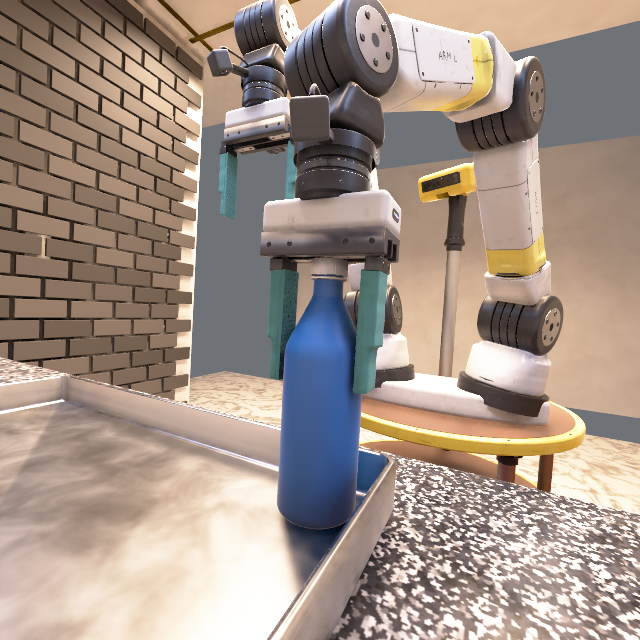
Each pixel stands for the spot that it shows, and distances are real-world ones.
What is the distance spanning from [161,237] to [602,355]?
203.46 inches

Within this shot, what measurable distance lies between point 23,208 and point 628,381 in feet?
19.813

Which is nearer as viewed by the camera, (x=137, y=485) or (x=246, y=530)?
(x=246, y=530)

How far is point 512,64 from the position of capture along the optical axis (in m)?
0.435

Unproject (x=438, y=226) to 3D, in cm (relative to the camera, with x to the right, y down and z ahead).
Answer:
(178.3, -140.7, 508.2)

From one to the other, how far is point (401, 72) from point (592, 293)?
5214 mm

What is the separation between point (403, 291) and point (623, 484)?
3463mm

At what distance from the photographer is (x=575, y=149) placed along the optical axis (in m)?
4.338

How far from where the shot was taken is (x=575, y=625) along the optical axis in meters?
0.220

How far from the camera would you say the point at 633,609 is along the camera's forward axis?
0.773 feet

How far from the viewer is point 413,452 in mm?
1034

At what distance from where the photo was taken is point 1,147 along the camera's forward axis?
5.995 ft

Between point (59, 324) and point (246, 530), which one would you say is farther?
point (59, 324)

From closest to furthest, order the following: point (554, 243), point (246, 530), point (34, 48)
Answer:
point (246, 530) < point (34, 48) < point (554, 243)

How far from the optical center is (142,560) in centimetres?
23.0

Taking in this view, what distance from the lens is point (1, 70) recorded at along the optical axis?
1.806 m

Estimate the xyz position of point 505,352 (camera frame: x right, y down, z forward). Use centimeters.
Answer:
(36.8, 6.4, 67.0)

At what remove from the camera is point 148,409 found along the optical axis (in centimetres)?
46.9

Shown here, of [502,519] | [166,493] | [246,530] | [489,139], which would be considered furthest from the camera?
[489,139]

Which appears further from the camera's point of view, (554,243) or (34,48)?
(554,243)

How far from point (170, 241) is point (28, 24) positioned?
1.420 meters

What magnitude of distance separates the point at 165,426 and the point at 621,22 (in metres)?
3.850

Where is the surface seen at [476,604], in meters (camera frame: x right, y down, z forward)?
(0.107, 0.195, 0.232)
